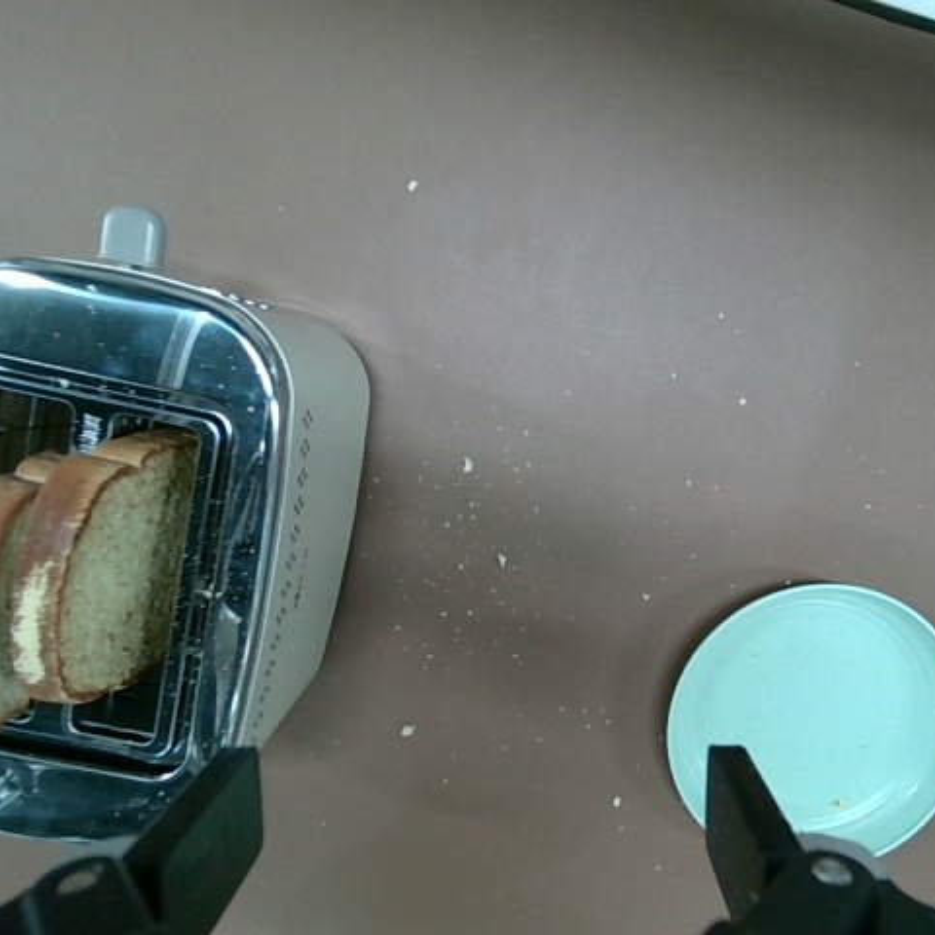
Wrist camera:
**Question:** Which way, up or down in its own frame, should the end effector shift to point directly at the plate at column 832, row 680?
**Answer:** down

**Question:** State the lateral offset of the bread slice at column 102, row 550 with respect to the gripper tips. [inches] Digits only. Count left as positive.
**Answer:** 6.0

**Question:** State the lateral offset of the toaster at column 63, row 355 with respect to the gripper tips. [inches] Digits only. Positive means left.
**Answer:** 7.0

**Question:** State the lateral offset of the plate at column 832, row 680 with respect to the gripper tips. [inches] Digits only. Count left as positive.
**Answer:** -8.3

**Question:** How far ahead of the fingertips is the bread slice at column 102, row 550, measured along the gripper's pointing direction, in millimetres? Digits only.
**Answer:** 120

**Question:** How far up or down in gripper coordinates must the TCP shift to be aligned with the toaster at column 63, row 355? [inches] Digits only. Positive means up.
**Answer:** 3.9

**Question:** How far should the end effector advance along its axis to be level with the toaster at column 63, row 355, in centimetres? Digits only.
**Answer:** 14.1

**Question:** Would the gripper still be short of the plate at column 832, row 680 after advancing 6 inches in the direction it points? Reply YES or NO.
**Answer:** YES

